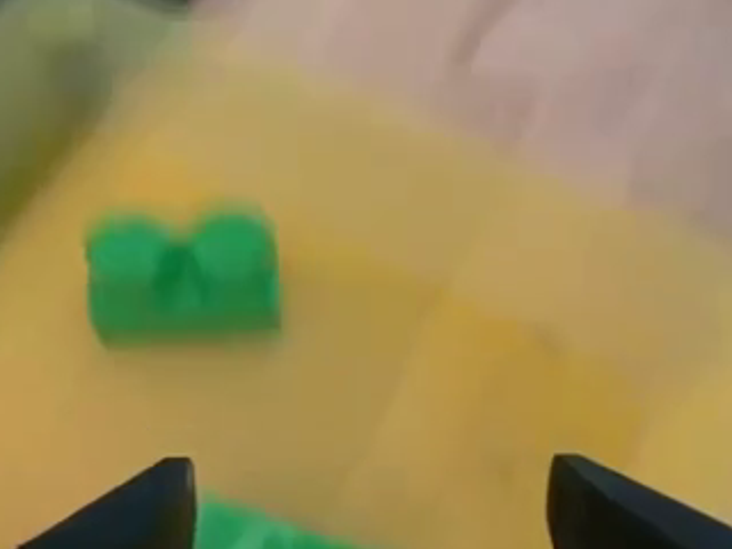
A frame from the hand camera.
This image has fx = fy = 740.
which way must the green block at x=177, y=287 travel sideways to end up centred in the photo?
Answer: right
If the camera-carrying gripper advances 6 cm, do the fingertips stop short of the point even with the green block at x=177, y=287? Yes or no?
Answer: yes
